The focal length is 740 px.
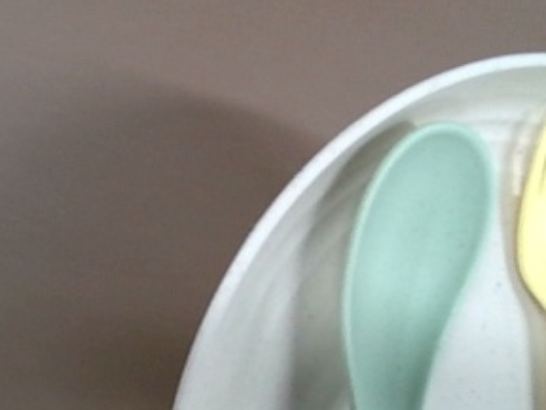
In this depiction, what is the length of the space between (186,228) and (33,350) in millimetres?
75

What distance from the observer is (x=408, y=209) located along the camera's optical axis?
189 millimetres

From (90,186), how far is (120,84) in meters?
0.042

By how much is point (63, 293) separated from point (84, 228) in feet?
0.084

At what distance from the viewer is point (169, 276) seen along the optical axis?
0.285 metres

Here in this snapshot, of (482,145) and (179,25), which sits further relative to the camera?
(179,25)

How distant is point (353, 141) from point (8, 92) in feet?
0.513

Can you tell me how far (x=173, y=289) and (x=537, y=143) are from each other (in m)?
0.145

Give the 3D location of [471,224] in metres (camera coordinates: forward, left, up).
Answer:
(0.199, -0.052, -0.006)

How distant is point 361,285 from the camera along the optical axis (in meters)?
0.186

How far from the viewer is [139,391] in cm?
27.9

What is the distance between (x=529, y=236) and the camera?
0.208 metres

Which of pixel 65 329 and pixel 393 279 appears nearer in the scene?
pixel 393 279

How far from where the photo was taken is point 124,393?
27.7cm

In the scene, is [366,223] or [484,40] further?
[484,40]

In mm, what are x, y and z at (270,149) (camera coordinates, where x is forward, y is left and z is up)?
(301, 2, 22)

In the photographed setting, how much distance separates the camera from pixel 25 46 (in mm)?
274

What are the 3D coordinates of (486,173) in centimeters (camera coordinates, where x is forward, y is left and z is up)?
(19.7, -5.5, 0.8)

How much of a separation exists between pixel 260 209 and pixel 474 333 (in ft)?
0.370

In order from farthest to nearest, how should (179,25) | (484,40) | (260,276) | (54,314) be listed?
1. (484,40)
2. (179,25)
3. (54,314)
4. (260,276)

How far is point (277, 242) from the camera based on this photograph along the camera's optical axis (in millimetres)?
175

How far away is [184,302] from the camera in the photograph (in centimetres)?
28.6

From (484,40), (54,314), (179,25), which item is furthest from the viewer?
(484,40)
